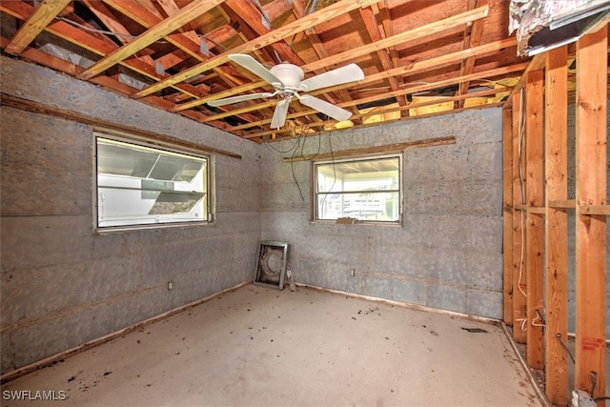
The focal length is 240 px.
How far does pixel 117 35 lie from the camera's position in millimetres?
1665

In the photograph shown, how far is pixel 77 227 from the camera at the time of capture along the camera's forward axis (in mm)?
2154

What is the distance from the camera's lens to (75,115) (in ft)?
6.98

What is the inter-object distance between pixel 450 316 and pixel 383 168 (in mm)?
2052

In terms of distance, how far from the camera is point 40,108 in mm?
1945

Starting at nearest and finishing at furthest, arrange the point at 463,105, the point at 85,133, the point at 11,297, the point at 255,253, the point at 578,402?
1. the point at 578,402
2. the point at 11,297
3. the point at 85,133
4. the point at 463,105
5. the point at 255,253

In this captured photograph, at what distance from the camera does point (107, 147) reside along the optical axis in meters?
2.45

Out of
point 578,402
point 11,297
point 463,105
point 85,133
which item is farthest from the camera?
point 463,105

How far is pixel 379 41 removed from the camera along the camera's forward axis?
1.64 meters

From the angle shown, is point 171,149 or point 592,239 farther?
point 171,149

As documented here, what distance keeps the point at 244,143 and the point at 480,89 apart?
323 cm

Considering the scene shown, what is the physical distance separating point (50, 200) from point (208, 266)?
1.81 meters

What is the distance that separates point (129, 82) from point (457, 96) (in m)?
3.40

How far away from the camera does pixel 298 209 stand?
12.8 ft

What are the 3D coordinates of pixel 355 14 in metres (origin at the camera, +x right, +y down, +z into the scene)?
(0.35, -1.31, 1.64)

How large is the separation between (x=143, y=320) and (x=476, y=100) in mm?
4561

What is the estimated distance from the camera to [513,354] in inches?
83.3

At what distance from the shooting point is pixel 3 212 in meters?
1.78

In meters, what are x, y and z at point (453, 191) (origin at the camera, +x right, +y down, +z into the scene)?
(1.80, -0.15, 2.86)

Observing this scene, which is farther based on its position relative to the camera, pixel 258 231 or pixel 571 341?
pixel 258 231

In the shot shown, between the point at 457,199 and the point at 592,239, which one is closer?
the point at 592,239

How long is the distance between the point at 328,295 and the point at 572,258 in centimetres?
273

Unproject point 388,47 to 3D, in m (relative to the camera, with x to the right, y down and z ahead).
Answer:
(0.61, -1.15, 1.73)
